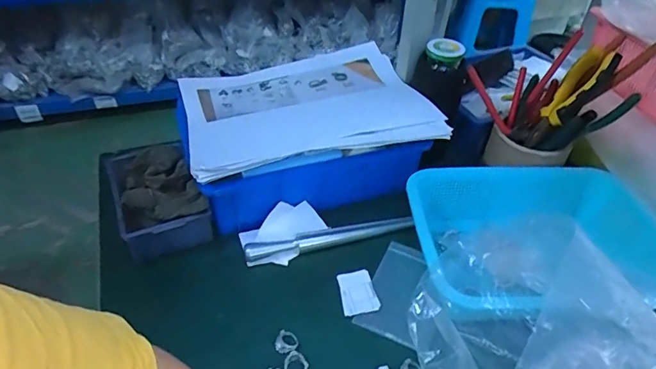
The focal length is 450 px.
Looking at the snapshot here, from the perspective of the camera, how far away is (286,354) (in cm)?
43.7

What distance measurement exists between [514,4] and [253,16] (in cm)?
117.1

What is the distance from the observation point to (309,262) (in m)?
0.533

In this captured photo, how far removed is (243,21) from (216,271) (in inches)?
71.77

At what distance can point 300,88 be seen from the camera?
0.634m

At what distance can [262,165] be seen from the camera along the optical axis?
507 millimetres

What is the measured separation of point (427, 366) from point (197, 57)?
2.305 metres

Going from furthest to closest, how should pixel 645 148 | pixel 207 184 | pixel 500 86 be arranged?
pixel 500 86 > pixel 645 148 > pixel 207 184

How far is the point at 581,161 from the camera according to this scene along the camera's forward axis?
578mm

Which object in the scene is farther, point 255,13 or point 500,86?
point 255,13

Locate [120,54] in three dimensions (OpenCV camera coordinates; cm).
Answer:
(-120.9, -75.4, 262.3)

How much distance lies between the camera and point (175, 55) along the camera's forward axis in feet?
7.693

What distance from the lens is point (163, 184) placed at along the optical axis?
54.7cm

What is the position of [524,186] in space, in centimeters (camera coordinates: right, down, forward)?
(24.6, 0.2, 56.6)

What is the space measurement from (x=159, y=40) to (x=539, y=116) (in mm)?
2215

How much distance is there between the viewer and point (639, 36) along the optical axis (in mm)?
529

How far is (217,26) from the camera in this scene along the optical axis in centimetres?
225.7

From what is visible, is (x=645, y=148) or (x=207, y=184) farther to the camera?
(x=645, y=148)

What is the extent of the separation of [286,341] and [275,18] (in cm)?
191.7

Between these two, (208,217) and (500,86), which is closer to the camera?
(208,217)

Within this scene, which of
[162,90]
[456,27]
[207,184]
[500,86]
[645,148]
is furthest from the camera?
[162,90]

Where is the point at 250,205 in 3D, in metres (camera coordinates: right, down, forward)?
(-0.092, 0.025, 0.533)

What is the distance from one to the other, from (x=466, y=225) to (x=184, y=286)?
334 mm
